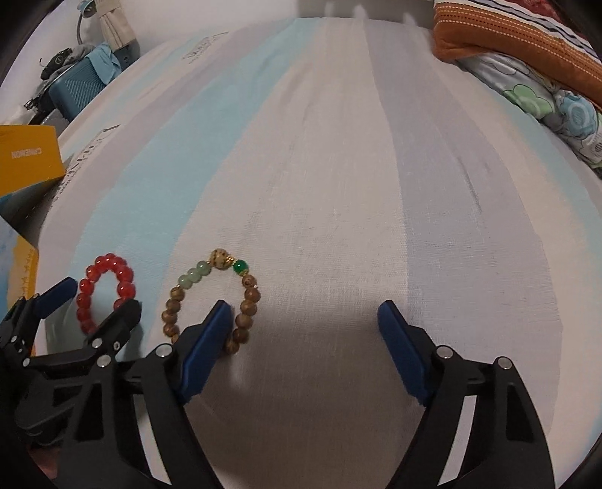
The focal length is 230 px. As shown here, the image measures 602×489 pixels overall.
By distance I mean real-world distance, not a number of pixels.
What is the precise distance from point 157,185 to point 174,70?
0.564 meters

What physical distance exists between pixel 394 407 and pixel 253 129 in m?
0.254

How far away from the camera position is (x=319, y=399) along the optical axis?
0.315ft

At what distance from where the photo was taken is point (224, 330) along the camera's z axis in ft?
0.334

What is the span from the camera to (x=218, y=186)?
0.170 m

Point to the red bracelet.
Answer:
(105, 290)

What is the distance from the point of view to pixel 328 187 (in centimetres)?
16.2

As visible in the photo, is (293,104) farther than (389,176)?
Yes

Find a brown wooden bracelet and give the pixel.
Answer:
(211, 301)

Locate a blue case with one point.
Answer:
(79,83)

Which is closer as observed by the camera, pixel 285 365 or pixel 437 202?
pixel 285 365

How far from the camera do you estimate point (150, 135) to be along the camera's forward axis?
0.239 metres

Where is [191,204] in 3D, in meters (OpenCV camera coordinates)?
(-0.090, -0.032, 0.162)

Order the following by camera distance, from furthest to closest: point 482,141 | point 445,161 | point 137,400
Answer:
1. point 482,141
2. point 445,161
3. point 137,400

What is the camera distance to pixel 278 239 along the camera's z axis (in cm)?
14.2

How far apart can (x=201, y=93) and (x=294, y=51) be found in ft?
0.780

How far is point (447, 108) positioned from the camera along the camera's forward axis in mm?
241

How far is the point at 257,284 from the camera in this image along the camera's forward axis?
5.02 inches

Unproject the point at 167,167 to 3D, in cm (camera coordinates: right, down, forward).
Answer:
(-14.0, -7.8, 19.3)

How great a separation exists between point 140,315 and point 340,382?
0.424 ft
